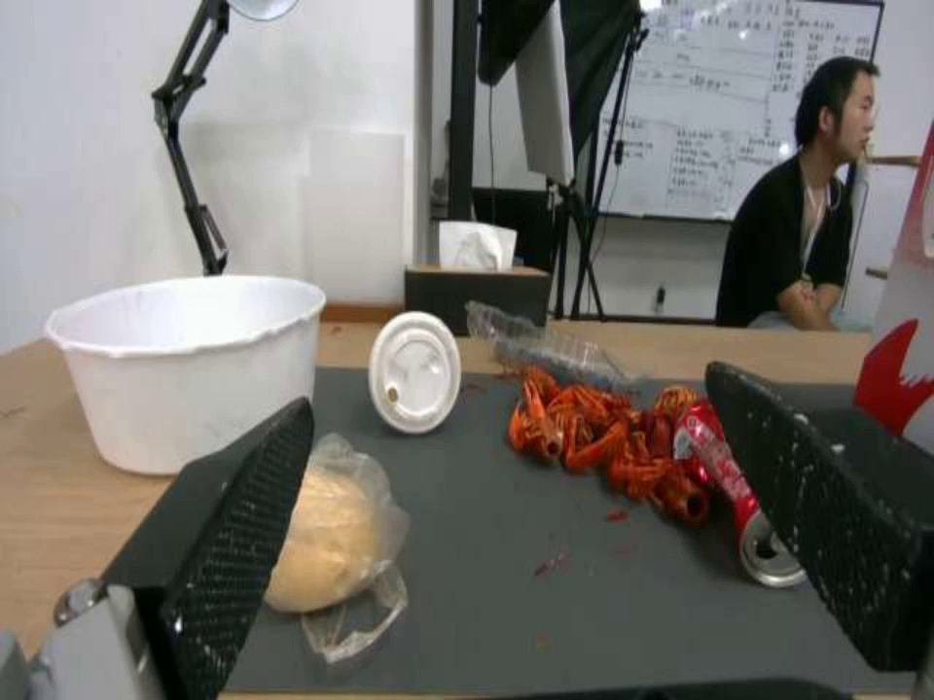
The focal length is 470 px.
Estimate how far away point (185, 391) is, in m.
0.364
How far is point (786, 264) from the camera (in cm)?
171.7
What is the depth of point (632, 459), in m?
0.400
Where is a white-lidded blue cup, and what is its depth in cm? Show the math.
Pixel: (415, 369)
Edge pixels: (368, 373), (461, 373)
Size in pixels = 461 - 368 = 93 px
True size: about 9.0 cm
Distance = focal length * true size / size in pixels = 470 * 9.0 / 93 = 45.5 cm
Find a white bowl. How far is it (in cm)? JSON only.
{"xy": [186, 364], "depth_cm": 35.6}
